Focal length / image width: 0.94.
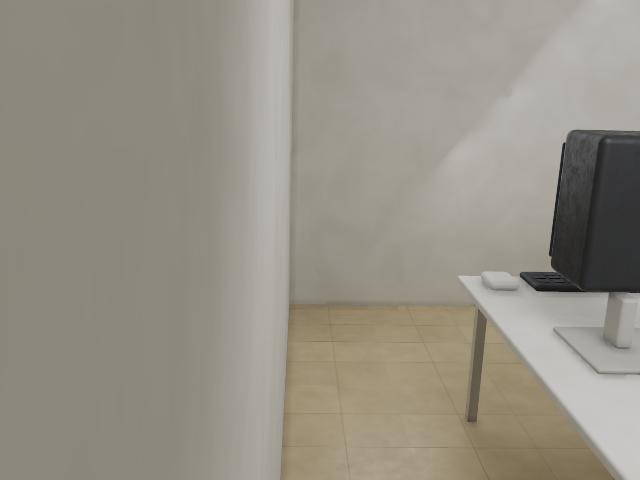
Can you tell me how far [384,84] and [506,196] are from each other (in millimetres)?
1234

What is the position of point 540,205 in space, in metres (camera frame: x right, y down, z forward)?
(1.651, -0.258, 4.520)

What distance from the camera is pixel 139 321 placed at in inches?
8.58

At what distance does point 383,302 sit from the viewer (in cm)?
467.2

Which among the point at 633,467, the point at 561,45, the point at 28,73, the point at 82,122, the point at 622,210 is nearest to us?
the point at 28,73

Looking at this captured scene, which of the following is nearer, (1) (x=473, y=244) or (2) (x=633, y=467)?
(2) (x=633, y=467)

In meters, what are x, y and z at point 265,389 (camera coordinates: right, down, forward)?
(-0.104, 0.286, 1.153)

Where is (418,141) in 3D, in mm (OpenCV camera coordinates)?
(714, -714, 4374)

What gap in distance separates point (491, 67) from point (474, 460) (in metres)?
2.74

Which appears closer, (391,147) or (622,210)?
(622,210)

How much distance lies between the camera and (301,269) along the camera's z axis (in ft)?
15.04

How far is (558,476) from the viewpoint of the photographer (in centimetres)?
264.7

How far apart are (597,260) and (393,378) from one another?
1.68 metres

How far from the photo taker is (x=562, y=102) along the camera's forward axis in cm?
433.7

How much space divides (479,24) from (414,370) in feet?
7.90

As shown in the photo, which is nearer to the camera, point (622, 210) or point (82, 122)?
point (82, 122)

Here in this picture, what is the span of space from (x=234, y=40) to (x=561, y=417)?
10.267 ft

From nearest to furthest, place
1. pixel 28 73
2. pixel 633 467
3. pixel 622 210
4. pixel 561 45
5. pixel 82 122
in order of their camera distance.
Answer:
pixel 28 73 < pixel 82 122 < pixel 633 467 < pixel 622 210 < pixel 561 45

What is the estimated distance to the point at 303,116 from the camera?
4.30 metres

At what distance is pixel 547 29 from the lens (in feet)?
13.81

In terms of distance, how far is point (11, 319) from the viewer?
0.394 feet

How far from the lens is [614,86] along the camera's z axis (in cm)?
432.1

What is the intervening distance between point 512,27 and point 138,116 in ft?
14.64
